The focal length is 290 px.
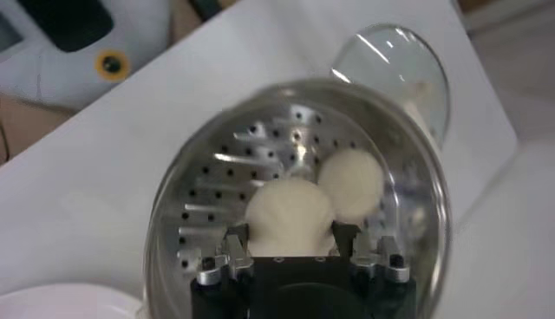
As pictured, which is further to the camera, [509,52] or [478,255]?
[509,52]

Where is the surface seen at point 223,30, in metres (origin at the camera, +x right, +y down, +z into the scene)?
(-0.086, -0.204, 0.434)

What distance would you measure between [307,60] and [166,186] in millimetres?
358

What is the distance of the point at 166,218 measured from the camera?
0.860 ft

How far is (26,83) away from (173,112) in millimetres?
681

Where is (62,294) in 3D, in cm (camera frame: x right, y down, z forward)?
(-26.7, 15.9, 34.7)

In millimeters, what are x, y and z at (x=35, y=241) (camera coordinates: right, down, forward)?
(-306, 96, 353)

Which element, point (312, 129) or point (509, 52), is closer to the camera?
point (312, 129)

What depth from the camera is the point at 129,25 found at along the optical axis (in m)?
0.834

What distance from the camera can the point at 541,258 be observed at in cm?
47.2

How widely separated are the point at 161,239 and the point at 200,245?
0.038m

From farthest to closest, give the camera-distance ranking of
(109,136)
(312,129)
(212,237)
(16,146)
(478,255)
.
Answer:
1. (16,146)
2. (478,255)
3. (109,136)
4. (312,129)
5. (212,237)

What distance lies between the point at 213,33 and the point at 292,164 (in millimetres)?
256

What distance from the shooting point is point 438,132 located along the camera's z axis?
1.895 ft

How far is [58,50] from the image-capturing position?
0.782 metres

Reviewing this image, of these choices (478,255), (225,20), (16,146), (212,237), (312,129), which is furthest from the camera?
(16,146)

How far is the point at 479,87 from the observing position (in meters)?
0.619

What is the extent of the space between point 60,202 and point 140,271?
0.450ft

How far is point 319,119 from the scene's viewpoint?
0.323 metres

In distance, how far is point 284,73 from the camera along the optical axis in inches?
18.41

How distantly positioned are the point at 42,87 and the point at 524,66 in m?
1.463

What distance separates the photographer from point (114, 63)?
2.683 feet

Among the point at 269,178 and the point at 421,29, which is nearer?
the point at 269,178
